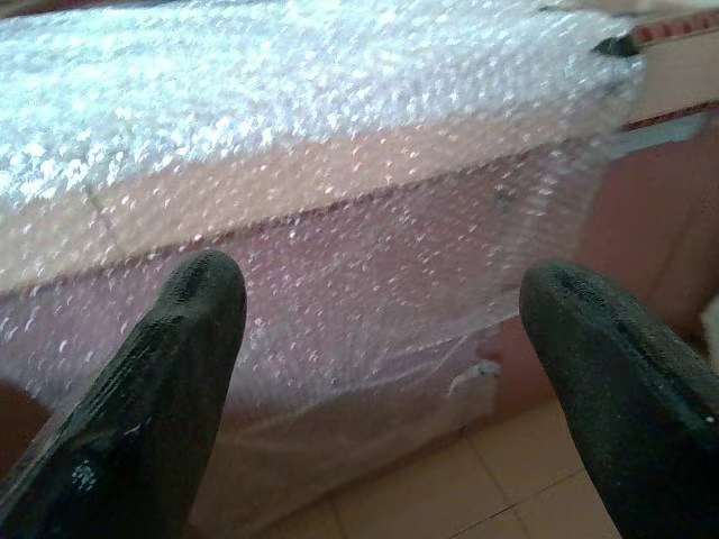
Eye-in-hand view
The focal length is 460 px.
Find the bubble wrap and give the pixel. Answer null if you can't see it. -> (x=337, y=168)
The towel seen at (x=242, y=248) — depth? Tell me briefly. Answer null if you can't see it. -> null
